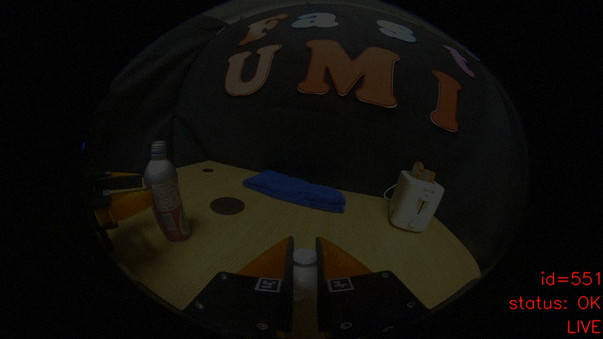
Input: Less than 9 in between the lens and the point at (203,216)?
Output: no
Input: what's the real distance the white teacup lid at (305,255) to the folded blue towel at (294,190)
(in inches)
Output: 15.2 in
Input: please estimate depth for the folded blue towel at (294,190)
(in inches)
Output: 19.7 in
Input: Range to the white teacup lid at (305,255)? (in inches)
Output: 4.5 in
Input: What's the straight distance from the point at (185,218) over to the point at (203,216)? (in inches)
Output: 4.1 in
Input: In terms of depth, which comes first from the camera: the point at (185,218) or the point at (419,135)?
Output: the point at (185,218)
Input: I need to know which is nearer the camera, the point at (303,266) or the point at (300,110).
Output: the point at (303,266)
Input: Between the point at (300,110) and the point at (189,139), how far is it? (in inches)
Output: 21.9 in
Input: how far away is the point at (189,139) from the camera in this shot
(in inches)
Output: 22.4 in
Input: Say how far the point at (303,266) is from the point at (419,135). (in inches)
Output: 23.3 in
